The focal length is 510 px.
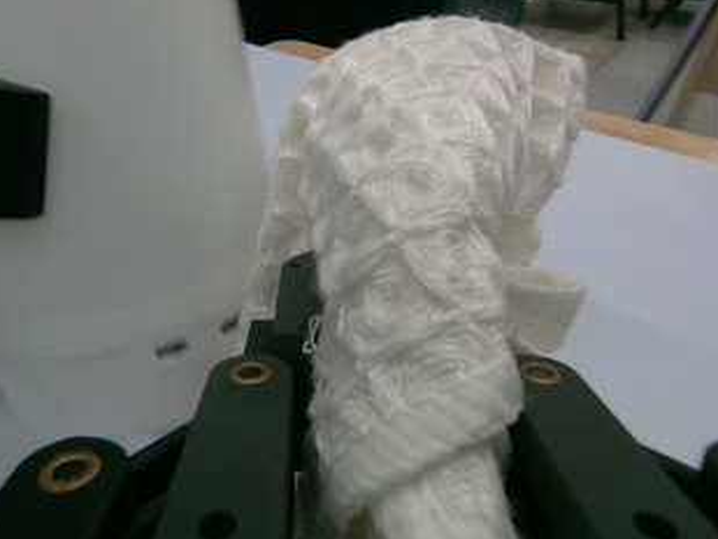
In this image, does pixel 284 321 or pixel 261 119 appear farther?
pixel 261 119

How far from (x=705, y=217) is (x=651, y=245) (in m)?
0.049

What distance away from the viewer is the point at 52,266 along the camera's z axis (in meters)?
0.122

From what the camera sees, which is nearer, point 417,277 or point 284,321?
point 417,277

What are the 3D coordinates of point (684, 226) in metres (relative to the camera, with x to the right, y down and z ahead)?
(0.179, -0.024, 0.291)

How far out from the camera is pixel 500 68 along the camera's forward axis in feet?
0.274

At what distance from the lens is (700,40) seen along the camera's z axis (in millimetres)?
1362

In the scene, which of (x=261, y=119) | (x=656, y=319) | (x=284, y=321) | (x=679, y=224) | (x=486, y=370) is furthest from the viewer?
(x=261, y=119)

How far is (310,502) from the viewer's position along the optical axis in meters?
0.070

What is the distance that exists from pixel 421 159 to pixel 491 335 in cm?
2.5

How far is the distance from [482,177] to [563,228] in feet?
0.779

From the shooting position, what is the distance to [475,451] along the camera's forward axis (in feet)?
0.203

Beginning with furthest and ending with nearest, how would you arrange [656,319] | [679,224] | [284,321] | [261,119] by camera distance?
[261,119] > [679,224] > [656,319] > [284,321]

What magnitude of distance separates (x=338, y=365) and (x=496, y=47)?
0.059 metres

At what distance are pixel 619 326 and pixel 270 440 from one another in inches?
8.31

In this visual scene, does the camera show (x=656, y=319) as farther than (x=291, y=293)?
Yes

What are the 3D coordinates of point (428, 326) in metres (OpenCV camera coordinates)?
(0.009, 0.007, 0.063)

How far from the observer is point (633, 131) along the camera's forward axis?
42.7 cm

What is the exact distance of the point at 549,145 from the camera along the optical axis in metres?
0.091

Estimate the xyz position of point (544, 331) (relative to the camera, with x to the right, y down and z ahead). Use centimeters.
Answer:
(4.4, 1.5, 12.3)

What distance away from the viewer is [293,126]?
9.8cm

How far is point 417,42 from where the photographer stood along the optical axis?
8.7 centimetres

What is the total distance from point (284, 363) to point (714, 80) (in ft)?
5.405
